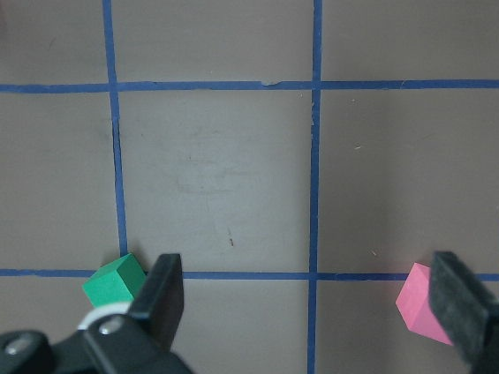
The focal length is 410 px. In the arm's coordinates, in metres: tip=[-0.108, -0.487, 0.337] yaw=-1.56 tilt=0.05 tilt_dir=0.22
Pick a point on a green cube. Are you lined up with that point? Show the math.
Green cube: pixel (118, 281)
Spot straight below the gripper: (295, 150)
Gap right in the picture ≈ -0.205 m
Gap up in the picture ≈ -0.146 m
Picture right, in the arm's axes = (cos(yaw), sin(yaw)) = (cos(-1.56), sin(-1.56)) = (0.011, -1.000)
Picture up, in the arm's axes = (-sin(yaw), cos(yaw)) = (1.000, 0.011)
Move = gap right × picture right + gap up × picture up = -0.205 × (0.011, -1.000) + (-0.146) × (1.000, 0.011) = (-0.148, 0.203) m
Goal = tip + move = (-0.108, -0.487) + (-0.148, 0.203) = (-0.256, -0.284) m
Length of the move = √((-0.148)² + 0.203²) = 0.251 m
Lined up (within 0.02 m)? 0.251 ≥ 0.02, so no
